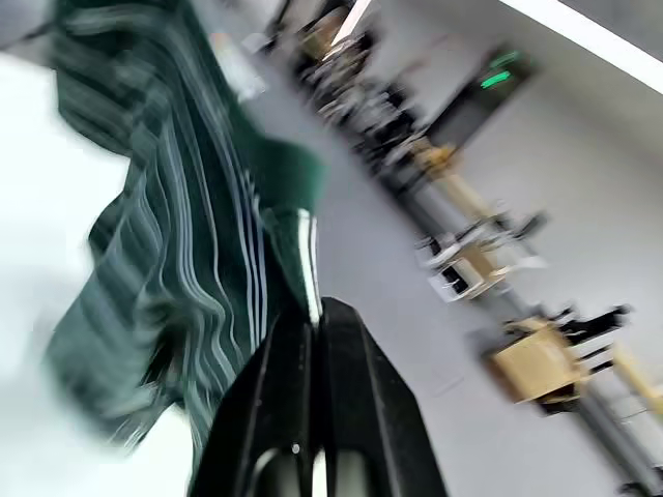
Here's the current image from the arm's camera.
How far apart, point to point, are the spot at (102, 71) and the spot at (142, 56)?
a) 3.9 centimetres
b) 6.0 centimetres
a)

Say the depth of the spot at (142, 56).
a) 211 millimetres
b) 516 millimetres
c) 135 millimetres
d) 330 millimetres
c)

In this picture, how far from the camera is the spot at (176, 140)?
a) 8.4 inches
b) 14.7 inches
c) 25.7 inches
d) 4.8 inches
d)

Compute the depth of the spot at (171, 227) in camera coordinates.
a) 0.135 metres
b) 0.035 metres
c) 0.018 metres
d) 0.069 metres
a)

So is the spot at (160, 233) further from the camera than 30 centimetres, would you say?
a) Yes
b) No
b)

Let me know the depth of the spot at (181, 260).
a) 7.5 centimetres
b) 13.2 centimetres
b)

